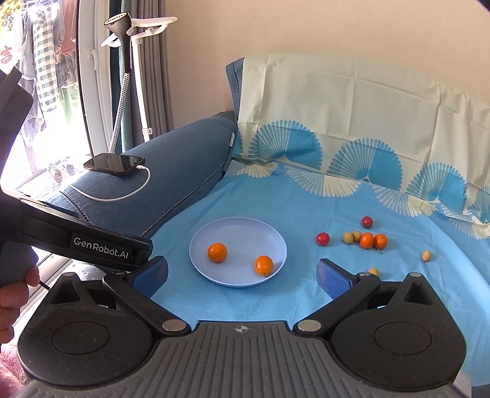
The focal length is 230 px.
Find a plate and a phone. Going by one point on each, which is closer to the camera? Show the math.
Plate: pixel (239, 225), depth ≈ 52.9 cm
Phone: pixel (115, 164), depth ≈ 44.9 cm
Depths: 44.9 < 52.9
Closer: phone
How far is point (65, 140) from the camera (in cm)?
171.8
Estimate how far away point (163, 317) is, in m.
0.06
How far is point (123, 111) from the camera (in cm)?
82.1
